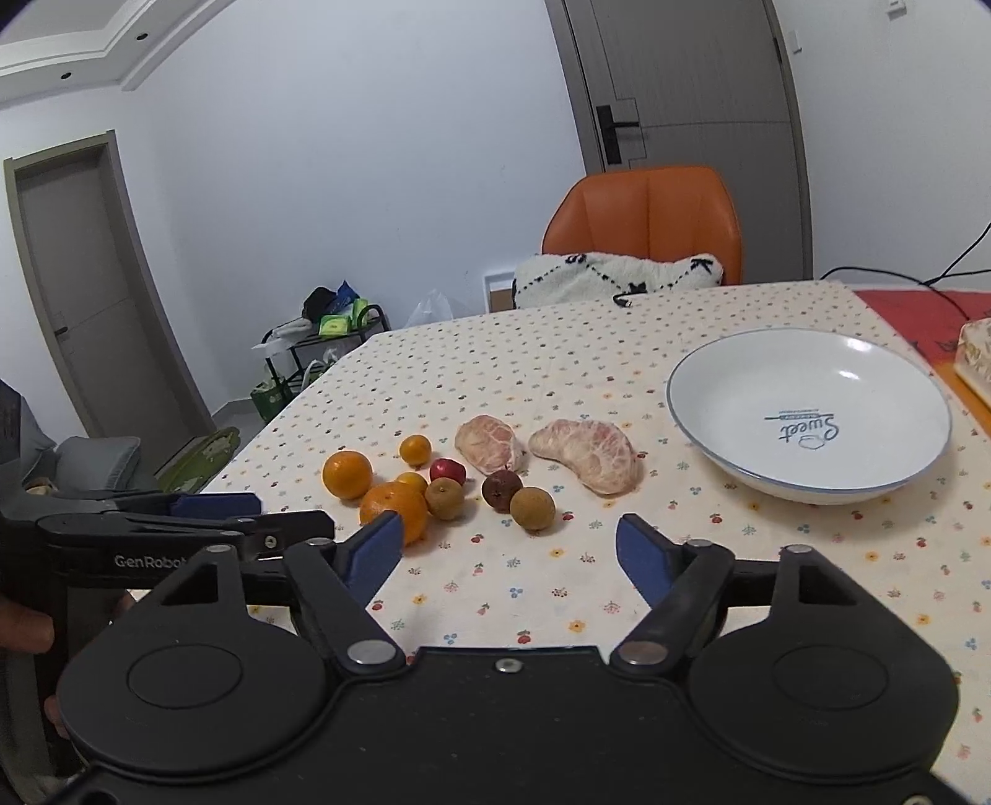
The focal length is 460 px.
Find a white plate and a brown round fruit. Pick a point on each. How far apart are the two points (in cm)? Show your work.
White plate: pixel (806, 415), depth ≈ 28.2 cm
Brown round fruit: pixel (500, 485), depth ≈ 27.9 cm
Gap in the image plane ≈ 22.2 cm
Depth gap = 28.2 - 27.9 = 0.3 cm
Straight-line distance = sqrt(gap in the image plane^2 + depth gap^2) = sqrt(22.2^2 + 0.3^2) = 22.2 cm
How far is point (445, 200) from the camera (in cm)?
172.0
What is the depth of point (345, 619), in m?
0.06
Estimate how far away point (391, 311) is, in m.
2.02
